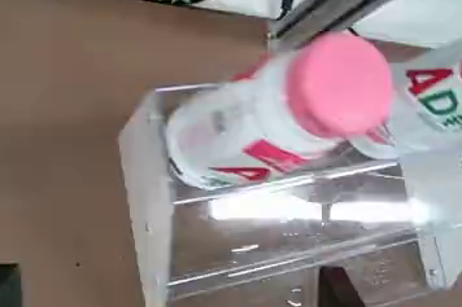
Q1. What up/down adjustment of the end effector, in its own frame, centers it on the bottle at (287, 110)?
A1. Up by 4.1 cm.

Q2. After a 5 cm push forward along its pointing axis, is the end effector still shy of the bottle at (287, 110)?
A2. Yes.

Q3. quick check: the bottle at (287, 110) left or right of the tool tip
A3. Right.

